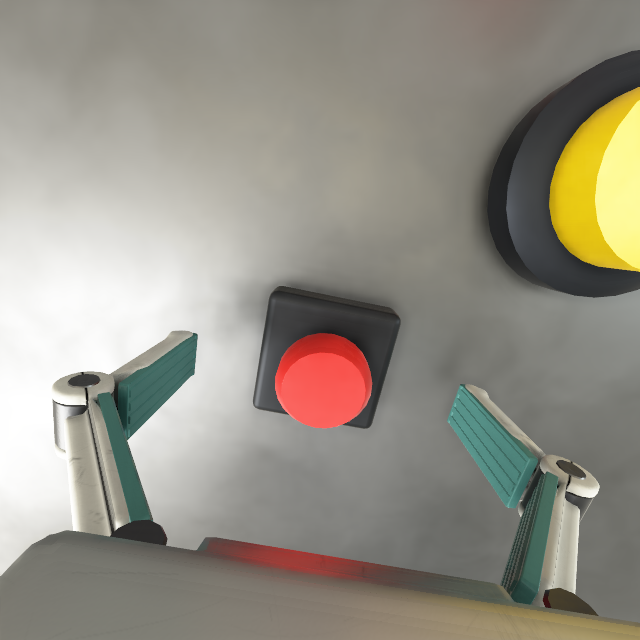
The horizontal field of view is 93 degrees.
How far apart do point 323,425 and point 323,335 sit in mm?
44

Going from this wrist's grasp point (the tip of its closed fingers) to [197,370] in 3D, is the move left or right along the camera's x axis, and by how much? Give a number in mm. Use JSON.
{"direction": "left", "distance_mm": 84}

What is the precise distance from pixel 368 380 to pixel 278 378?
43mm

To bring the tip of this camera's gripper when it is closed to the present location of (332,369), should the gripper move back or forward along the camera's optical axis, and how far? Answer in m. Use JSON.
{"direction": "back", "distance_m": 0.028}

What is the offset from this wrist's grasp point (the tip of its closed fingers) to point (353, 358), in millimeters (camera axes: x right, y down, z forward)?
(12, -14, -28)

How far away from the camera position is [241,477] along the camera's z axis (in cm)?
22.3

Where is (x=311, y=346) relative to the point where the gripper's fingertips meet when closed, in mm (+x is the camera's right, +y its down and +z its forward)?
(-8, -20, -27)

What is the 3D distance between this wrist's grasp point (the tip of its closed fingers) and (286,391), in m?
0.032

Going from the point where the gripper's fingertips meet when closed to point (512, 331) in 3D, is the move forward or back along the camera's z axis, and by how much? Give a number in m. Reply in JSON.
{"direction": "forward", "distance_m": 0.019}

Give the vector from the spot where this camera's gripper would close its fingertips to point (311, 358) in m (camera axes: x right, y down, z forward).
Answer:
(-0.008, -0.014, -0.030)

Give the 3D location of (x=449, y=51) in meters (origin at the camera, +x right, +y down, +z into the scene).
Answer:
(0.064, -0.132, 0.150)

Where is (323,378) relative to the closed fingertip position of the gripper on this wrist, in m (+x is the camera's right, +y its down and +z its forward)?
(-0.002, -0.005, -0.027)

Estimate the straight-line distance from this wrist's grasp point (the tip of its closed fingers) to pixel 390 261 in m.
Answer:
0.077

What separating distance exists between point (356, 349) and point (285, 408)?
0.045 metres

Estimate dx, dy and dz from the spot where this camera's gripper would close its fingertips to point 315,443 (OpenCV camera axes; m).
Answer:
(-0.007, 0.054, 0.044)

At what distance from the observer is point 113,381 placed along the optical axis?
107 mm

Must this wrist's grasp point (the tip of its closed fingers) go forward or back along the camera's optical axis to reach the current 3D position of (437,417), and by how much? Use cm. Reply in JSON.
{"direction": "forward", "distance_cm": 3.7}

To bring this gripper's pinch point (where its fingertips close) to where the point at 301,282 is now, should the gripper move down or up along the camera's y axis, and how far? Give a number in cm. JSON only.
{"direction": "up", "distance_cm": 5.5}

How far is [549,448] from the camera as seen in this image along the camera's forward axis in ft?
0.694

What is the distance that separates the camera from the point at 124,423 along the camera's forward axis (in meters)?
0.112
